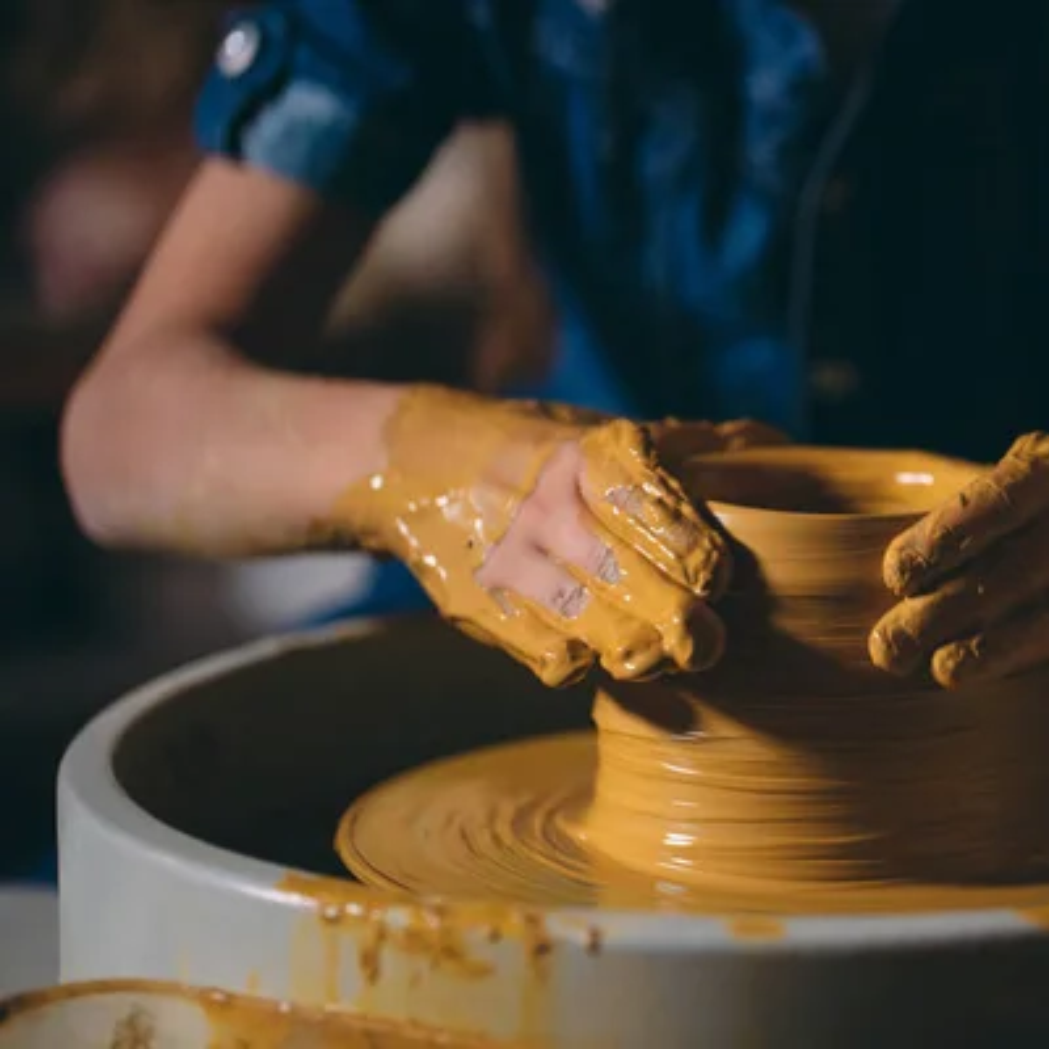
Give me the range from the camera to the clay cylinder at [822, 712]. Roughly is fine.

About 34 inches

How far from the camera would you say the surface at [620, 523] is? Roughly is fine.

About 34 inches

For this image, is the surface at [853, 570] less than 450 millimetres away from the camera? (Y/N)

N

